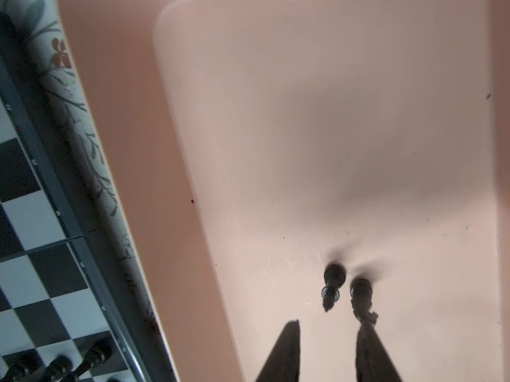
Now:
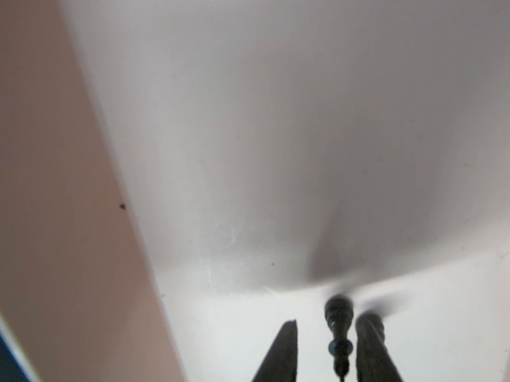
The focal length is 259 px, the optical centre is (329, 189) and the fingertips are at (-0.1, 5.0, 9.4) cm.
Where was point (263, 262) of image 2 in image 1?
[278, 237]
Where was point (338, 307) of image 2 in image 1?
[333, 268]
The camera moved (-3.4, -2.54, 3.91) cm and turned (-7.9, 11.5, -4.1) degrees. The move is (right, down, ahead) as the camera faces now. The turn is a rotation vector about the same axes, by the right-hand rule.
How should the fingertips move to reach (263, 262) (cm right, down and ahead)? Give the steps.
Same point in image 1: (278, 237)
Lens distortion: small
Without the rotation = (278, 237) rotated by (7.9, -11.5, 4.1) degrees = (220, 197)
Parallax in y = 197 - 262 = -65 px
Pixels from centre = 197 - 189 = 8 px
Depth = (focal length * move down - pixels from centre * move ahead) / parallax = (259 * (-2.54) - 8 * 3.91) / (-65) = (-657.86 - 31.28) / (-65) = -689.14 / (-65) = 10.6 cm
Right of the camera ≈ -2.7 cm
Down from the camera ≈ 2.8 cm
From the fingertips = (right, down, depth) - fingertips = (-2.7, 2.8, 10.6) - (-0.1, 5.0, 9.4) = (-2.6, -2.2, 1.2) cm
Would closing now pinch that exact spot? no
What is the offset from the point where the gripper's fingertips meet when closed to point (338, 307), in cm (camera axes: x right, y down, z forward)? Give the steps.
Same point in image 1: (333, 268)
Lens distortion: small
Without the rotation = (333, 268) rotated by (7.9, -11.5, 4.1) degrees = (277, 230)
Parallax in y = 230 - 307 = -77 px
Pixels from centre = 230 - 189 = 41 px
Depth = (focal length * move down - pixels from centre * move ahead) / parallax = (259 * (-2.54) - 41 * 3.91) / (-77) = (-657.86 - 160.31) / (-77) = -818.17 / (-77) = 10.6 cm
Right of the camera ≈ 0.4 cm
Down from the camera ≈ 4.5 cm
From the fingertips = (right, down, depth) - fingertips = (0.4, 4.5, 10.6) - (-0.1, 5.0, 9.4) = (0.5, -0.5, 1.2) cm
Would closing now pinch that exact spot? maybe
